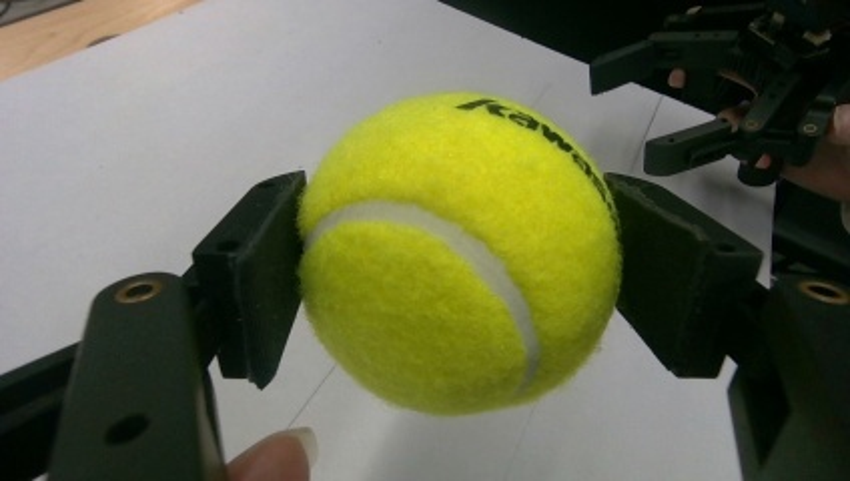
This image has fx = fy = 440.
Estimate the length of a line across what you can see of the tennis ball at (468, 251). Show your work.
True span ≈ 6.4 cm
Endpoints: (301, 270), (616, 235)
Span in the image = √((616 − 301)² + (270 − 235)²) = 317 px
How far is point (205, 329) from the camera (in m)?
0.07
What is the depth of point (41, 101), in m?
0.28
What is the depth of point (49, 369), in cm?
6.7
